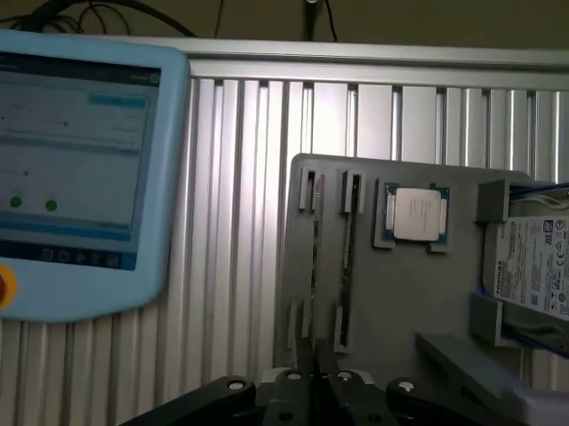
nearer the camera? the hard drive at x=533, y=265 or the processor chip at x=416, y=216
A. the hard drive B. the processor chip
A
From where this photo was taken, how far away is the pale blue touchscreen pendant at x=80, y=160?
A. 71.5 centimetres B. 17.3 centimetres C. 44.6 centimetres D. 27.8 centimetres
D
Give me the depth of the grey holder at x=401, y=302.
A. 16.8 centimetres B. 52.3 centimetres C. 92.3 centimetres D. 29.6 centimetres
D
